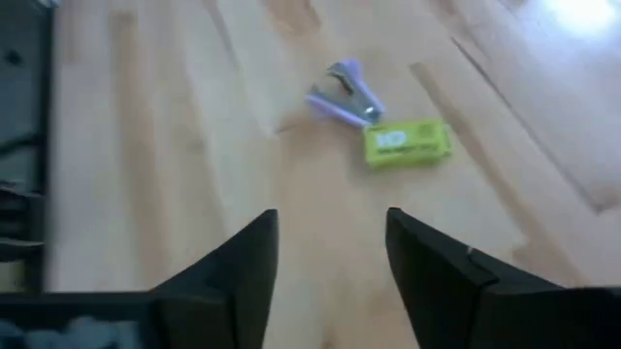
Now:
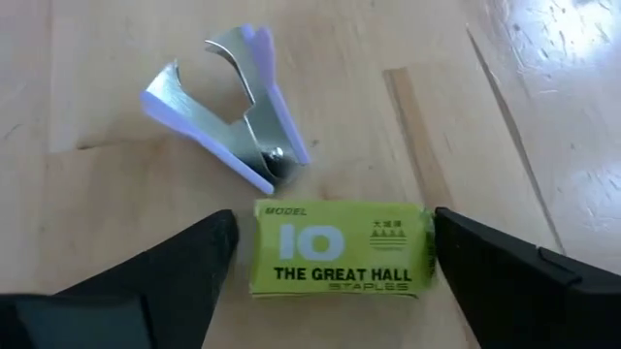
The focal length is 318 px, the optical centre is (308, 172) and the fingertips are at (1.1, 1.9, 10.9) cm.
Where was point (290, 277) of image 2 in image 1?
[384, 153]
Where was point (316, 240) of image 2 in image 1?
[393, 137]
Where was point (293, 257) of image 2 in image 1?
[384, 145]
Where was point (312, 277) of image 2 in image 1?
[394, 152]
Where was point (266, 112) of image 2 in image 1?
[360, 94]
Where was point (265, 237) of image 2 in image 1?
[369, 140]
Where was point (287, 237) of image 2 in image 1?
[380, 138]
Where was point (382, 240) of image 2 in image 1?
[423, 133]
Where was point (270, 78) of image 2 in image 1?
[359, 79]
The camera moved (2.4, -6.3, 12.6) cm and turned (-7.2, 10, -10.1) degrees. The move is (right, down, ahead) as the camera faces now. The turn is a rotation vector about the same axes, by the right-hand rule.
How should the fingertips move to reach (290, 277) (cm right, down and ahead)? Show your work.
Same point in image 1: (384, 153)
Lens distortion: small
Without the rotation = (384, 153) rotated by (7.2, -10, 10.1) degrees = (334, 122)
Disparity in y = 122 - 277 = -155 px
Pixels from centre = 122 - 172 = -50 px
Depth = (focal length · move down - pixels from centre · move ahead) / disparity = (318 · (-6.3) - (-50) · 12.6) / (-155) = (-2003.4 - (-630)) / (-155) = -1373.4 / (-155) = 8.9 cm
Right of the camera = (x - centre x) · depth / focal length = (290 - 308) · 8.9 / 318 = -0.5 cm
Down from the camera = (y - centre y) · depth / focal length = (277 - 172) · 8.9 / 318 = 2.9 cm
From the fingertips = (right, down, depth) - fingertips = (-0.5, 2.9, 8.9) - (1.1, 1.9, 10.9) = (-1.6, 1.0, -2.0) cm
Would closing now pinch that exact spot? yes
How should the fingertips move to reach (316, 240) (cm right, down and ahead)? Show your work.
Same point in image 1: (393, 137)
Lens distortion: small
Without the rotation = (393, 137) rotated by (7.2, -10, 10.1) degrees = (345, 108)
Disparity in y = 108 - 240 = -132 px
Pixels from centre = 108 - 172 = -64 px
Depth = (focal length · move down - pixels from centre · move ahead) / disparity = (318 · (-6.3) - (-64) · 12.6) / (-132) = (-2003.4 - (-806.4)) / (-132) = -1197 / (-132) = 9.1 cm
Right of the camera = (x - centre x) · depth / focal length = (316 - 308) · 9.1 / 318 = 0.2 cm
Down from the camera = (y - centre y) · depth / focal length = (240 - 172) · 9.1 / 318 = 1.9 cm
From the fingertips = (right, down, depth) - fingertips = (0.2, 1.9, 9.1) - (1.1, 1.9, 10.9) = (-0.9, 0.0, -1.8) cm
Would closing now pinch that exact spot? yes
